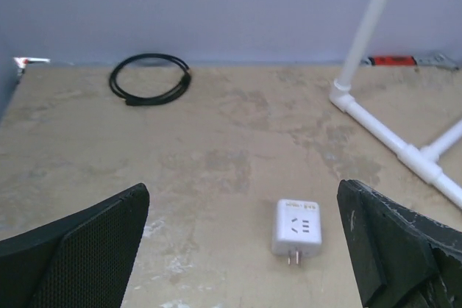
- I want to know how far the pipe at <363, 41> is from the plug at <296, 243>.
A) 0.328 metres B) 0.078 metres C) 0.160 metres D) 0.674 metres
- A) 0.328 metres
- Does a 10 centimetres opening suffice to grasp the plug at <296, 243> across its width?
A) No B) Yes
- B) Yes
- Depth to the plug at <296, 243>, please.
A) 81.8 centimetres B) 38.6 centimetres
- B) 38.6 centimetres
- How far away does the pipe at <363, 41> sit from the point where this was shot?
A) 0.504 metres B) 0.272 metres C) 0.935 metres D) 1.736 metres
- A) 0.504 metres
